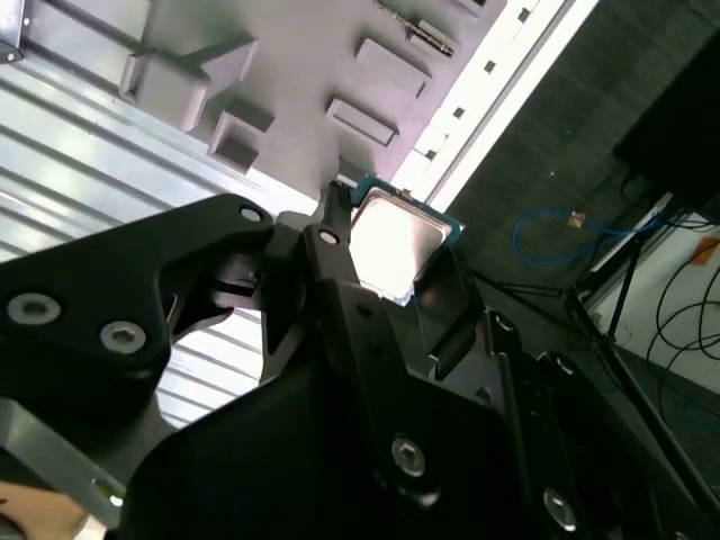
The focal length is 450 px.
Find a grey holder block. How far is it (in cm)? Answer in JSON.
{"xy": [243, 124], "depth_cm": 31.9}
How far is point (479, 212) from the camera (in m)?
1.333
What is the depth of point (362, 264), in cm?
15.4
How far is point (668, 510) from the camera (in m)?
0.084
